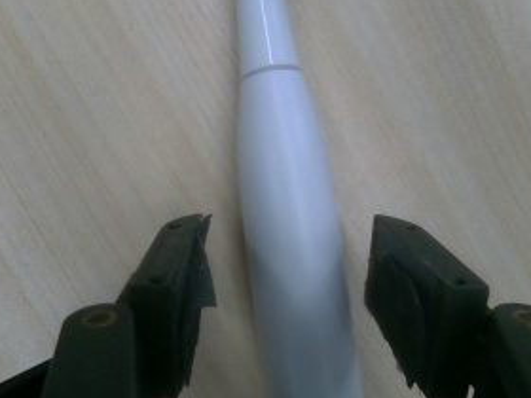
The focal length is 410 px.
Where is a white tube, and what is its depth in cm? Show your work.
Location: (292, 241)
Edges: (245, 225), (335, 213)
Size in pixels = √((335 - 245)² + (225 - 213)²) = 91 px
Physical size ≈ 2.4 cm
Distance from the camera = focal length · physical size / size in pixels = 410 · 2.4 / 91 = 10.8 cm
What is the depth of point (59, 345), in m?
0.060
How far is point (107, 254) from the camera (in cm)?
11.9
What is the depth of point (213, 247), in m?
0.121
